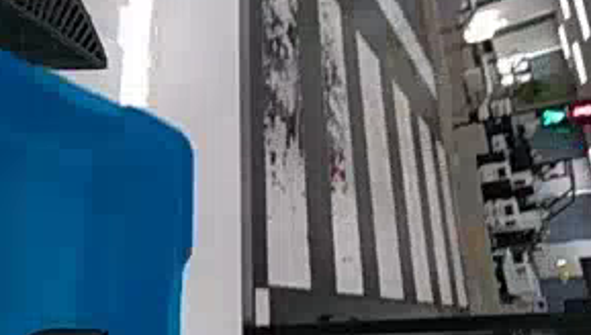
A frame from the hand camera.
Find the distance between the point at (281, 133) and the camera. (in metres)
Maybe 2.379 m.
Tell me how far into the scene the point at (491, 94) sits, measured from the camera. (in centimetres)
That's 785.8 cm.
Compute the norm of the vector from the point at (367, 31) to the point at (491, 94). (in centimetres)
approx 452.7 cm
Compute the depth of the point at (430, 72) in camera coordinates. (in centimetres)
660.6 cm from the camera.
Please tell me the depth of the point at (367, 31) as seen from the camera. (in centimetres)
Depth: 421.6 cm.
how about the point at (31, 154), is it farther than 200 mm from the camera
Yes.
